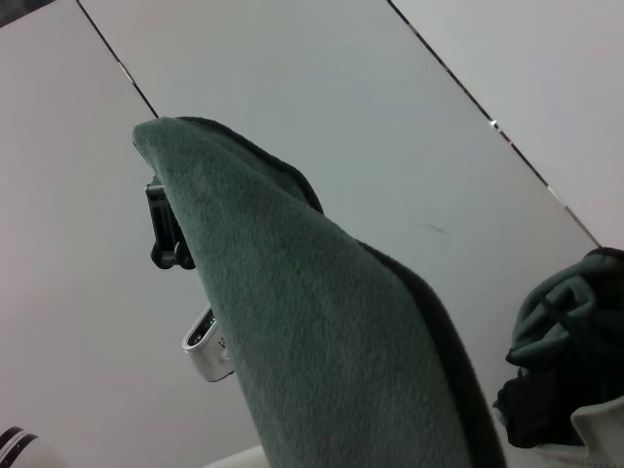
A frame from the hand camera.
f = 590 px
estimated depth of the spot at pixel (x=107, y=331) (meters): 0.79
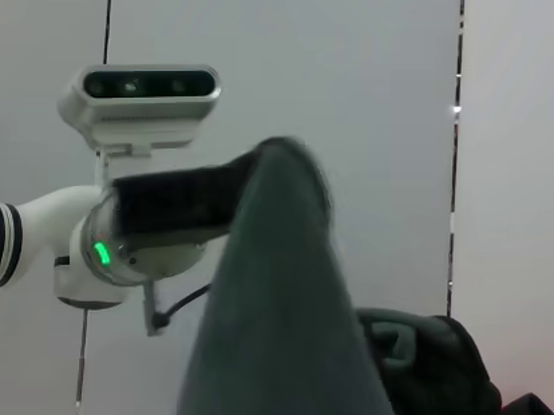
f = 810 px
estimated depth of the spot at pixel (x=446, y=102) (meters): 0.92
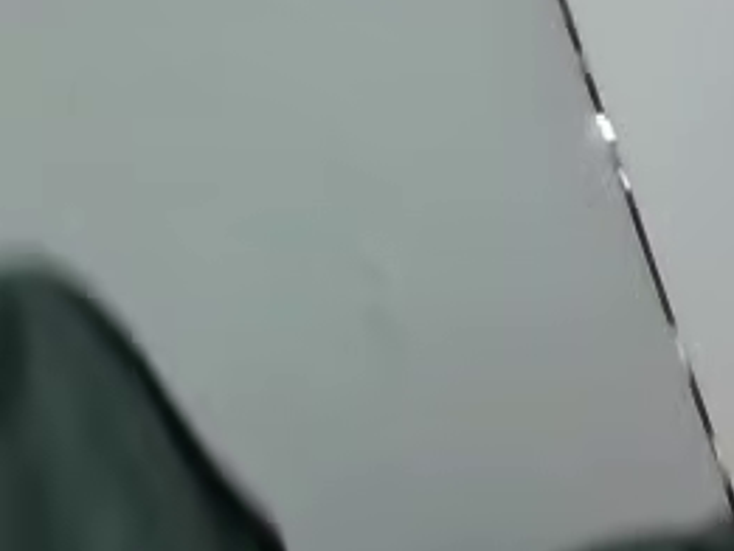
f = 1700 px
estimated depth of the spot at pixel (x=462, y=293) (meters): 0.93
